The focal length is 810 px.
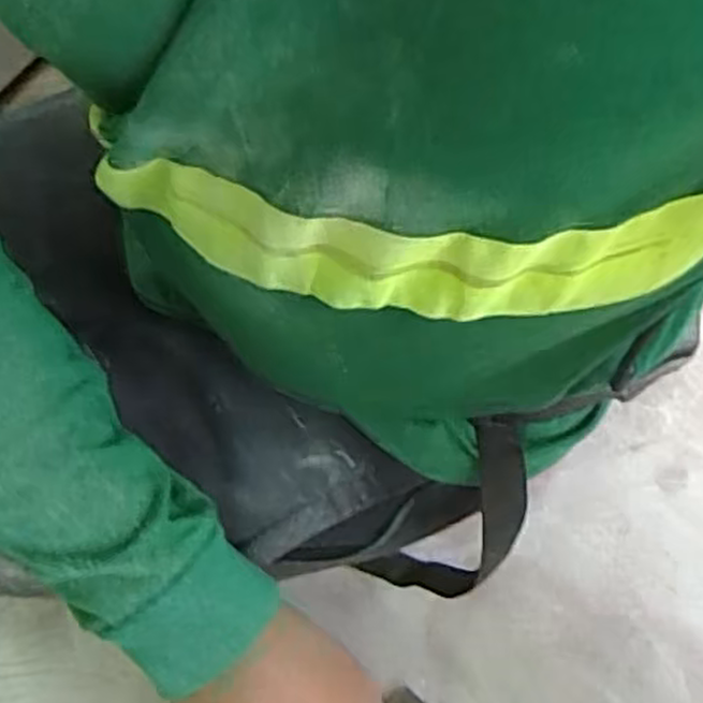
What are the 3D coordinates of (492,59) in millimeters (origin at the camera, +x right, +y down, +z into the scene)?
(34, -69, 201)

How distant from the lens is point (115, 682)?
0.479m

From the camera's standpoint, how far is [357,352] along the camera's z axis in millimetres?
346

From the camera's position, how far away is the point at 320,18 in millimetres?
209

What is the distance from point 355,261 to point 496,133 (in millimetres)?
78

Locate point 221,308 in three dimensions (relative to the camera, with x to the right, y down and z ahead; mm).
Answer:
(-60, -19, 383)

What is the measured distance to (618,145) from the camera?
213mm

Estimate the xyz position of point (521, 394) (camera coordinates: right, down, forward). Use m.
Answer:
(0.080, 0.021, 0.384)

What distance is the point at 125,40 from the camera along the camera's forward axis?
0.232m

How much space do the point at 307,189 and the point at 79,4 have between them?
81 mm

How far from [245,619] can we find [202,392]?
5.06 inches

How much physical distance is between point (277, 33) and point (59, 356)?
0.184 metres

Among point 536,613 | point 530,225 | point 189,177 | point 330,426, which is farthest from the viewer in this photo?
point 536,613

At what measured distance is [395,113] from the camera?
0.228 metres

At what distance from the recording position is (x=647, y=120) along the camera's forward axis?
0.671 feet

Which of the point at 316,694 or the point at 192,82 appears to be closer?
the point at 192,82

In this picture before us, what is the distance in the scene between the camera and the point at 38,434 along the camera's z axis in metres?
0.320

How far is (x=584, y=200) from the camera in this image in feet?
0.779

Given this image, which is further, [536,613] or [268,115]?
[536,613]

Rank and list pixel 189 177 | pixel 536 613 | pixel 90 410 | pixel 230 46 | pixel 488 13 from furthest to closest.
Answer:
pixel 536 613 → pixel 90 410 → pixel 189 177 → pixel 230 46 → pixel 488 13

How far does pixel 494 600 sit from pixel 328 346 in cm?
23.7

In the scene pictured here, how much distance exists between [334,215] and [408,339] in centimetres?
8.9

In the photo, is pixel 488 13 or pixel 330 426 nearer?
pixel 488 13
